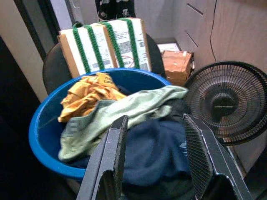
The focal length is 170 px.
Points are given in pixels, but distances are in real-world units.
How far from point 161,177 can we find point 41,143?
0.802 feet

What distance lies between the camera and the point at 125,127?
98 mm

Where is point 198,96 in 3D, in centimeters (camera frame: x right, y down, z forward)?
(24.4, -0.9, 65.1)

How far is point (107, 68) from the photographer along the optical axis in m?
0.517

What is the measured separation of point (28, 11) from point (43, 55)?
21.4 centimetres

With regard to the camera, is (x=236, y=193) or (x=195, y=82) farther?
(x=195, y=82)

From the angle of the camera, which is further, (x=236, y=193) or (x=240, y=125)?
(x=240, y=125)

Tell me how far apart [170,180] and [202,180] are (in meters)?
0.146

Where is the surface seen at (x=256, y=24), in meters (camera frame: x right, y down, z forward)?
(0.489, -0.303, 0.683)

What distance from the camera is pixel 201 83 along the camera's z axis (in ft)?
2.132

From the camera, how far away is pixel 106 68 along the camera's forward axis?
0.517 meters

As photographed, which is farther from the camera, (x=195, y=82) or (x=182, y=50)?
(x=182, y=50)

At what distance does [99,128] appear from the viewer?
304 mm

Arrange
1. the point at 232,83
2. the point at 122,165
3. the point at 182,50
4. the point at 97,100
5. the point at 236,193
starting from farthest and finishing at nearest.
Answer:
the point at 182,50 → the point at 232,83 → the point at 97,100 → the point at 122,165 → the point at 236,193

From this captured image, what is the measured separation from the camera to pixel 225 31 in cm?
92.8

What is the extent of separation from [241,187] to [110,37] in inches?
19.85

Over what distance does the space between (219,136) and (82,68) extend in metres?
0.559

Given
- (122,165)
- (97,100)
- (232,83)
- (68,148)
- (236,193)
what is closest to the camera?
(236,193)

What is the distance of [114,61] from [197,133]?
1.522 ft

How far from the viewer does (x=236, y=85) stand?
0.614m

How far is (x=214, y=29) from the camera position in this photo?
104.6 cm

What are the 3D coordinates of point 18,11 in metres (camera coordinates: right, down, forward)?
(-0.533, -0.401, 0.771)

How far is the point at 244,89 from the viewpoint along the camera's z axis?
1.996ft
